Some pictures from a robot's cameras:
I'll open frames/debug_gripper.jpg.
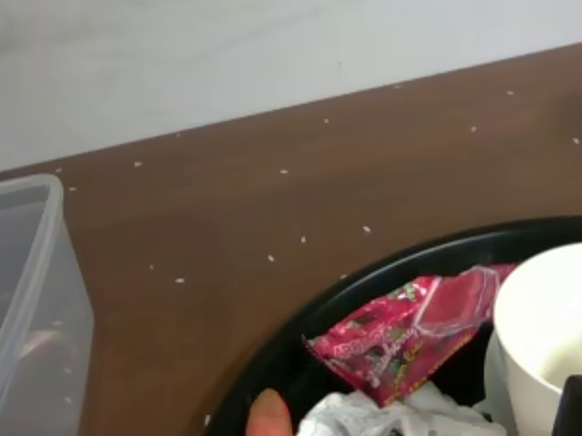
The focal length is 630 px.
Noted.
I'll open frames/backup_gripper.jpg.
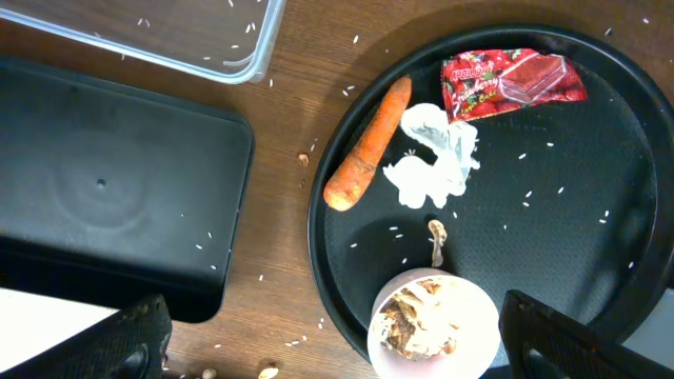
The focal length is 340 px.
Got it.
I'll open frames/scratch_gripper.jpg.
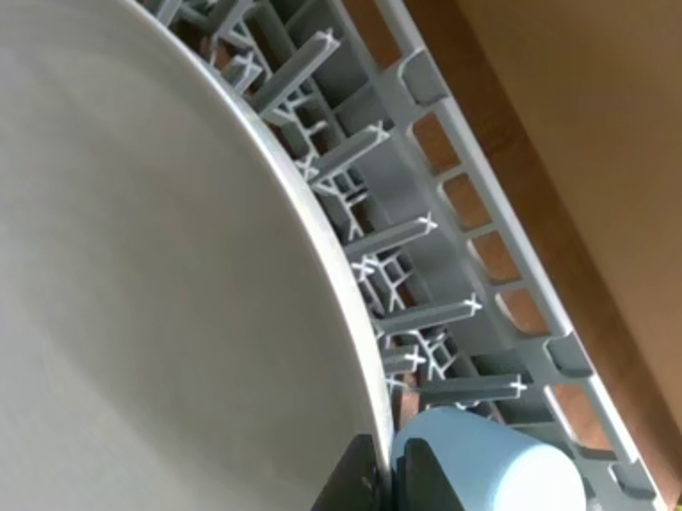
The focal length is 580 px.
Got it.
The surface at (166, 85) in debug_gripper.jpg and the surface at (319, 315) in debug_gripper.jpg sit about 14 inches from each other.
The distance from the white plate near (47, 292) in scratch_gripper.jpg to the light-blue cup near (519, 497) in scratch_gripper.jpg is 8 inches.
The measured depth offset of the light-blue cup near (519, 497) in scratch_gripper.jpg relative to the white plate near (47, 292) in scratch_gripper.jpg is 4 inches.
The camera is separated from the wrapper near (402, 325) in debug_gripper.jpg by 12 inches.
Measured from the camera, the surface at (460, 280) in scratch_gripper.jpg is 15 inches away.
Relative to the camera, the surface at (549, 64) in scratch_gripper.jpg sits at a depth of 19 inches.
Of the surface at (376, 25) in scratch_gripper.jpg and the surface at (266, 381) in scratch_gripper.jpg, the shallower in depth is the surface at (266, 381) in scratch_gripper.jpg.
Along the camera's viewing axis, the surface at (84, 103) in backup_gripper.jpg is 12 inches out.
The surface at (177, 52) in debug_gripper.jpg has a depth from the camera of 23 inches.
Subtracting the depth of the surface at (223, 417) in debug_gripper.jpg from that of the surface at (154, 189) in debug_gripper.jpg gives 10 inches.
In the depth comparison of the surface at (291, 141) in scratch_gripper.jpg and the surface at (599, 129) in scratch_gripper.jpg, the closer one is the surface at (291, 141) in scratch_gripper.jpg.
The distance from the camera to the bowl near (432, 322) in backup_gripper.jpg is 13 inches.
